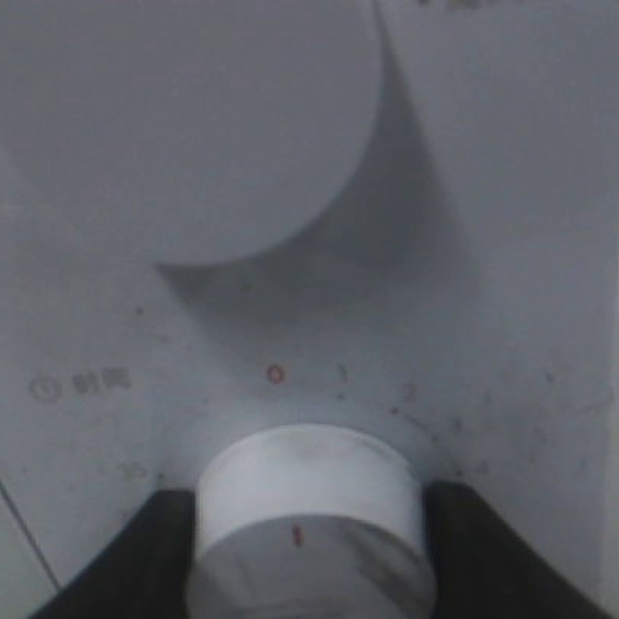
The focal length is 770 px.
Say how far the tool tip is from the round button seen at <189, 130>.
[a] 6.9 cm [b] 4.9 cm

a

